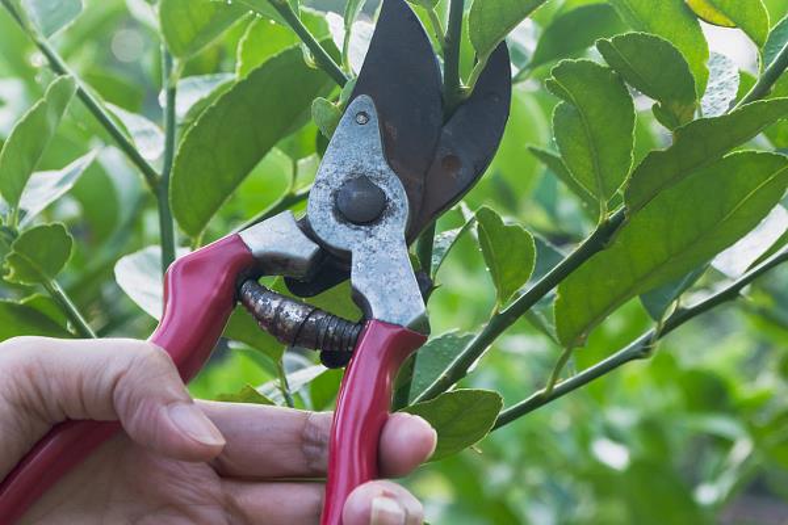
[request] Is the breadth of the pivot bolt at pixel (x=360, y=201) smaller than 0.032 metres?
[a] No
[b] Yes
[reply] b
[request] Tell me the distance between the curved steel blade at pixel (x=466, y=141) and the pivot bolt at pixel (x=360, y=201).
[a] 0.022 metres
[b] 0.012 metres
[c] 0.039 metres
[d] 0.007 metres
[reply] c
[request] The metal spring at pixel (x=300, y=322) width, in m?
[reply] 0.013 metres
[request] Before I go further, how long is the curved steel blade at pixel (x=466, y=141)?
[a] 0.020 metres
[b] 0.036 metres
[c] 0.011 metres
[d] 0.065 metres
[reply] d
